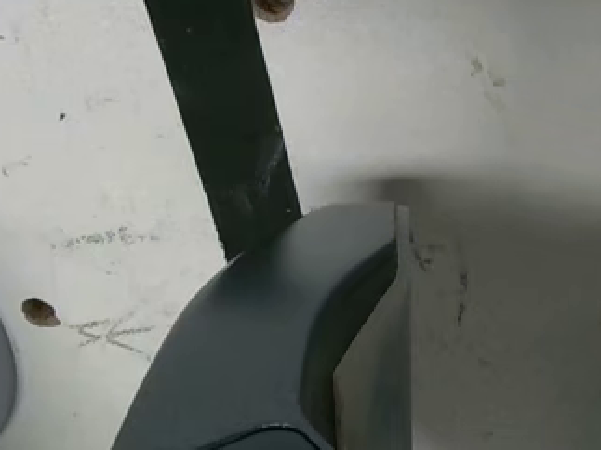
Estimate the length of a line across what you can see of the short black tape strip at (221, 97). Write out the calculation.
Actual span ≈ 2.0 cm
Opposite edges: (179, 107), (271, 86)
Apparent span = √((271 − 179)² + (107 − 86)²) = 94 px
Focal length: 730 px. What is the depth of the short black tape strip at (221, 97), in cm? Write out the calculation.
Distance from the camera = focal length × actual span ÷ apparent span = 730 × 2.0 ÷ 94 = 15.5 cm
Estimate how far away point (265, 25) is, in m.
0.137
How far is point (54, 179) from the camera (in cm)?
16.0
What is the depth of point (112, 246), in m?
0.170
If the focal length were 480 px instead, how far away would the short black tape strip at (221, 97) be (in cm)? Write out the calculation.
Distance from the camera = focal length × actual span ÷ apparent span = 480 × 2.0 ÷ 94 = 10.2 cm
